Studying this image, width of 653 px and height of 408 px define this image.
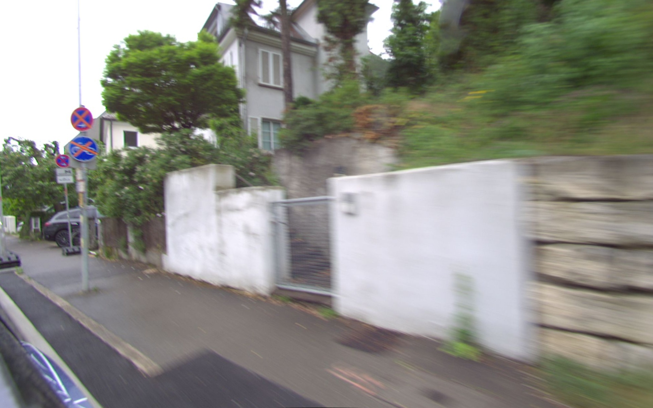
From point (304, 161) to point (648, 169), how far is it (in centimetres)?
511

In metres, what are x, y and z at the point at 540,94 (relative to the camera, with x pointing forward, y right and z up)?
(3.85, 2.49, 1.19)

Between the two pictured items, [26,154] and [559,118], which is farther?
[26,154]

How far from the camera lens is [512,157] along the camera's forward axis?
277 cm

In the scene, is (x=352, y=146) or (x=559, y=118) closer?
(x=559, y=118)

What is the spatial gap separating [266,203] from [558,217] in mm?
3492

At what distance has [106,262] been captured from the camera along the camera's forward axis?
872 centimetres

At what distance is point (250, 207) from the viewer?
4.97 meters

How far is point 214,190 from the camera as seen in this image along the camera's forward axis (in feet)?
18.8

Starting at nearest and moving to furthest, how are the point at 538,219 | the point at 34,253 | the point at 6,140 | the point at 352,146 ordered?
1. the point at 538,219
2. the point at 352,146
3. the point at 34,253
4. the point at 6,140

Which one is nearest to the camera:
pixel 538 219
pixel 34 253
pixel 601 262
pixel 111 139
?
pixel 601 262

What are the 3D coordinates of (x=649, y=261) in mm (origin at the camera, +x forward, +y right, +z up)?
(2288, 2214, -382)

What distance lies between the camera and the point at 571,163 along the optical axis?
2.58 m

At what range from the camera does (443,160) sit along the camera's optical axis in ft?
11.2

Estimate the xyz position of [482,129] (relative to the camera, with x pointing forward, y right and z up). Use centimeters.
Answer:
(421, 200, 89)

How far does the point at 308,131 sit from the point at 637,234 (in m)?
5.12

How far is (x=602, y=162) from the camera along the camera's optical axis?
8.11 ft

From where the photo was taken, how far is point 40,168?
56.8 feet

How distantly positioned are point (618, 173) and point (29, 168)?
21.2 m

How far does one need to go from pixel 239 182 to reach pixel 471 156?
3913 millimetres

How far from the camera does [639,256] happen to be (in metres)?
2.33

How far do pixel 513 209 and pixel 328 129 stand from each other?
455cm

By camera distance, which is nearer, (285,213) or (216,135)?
(285,213)
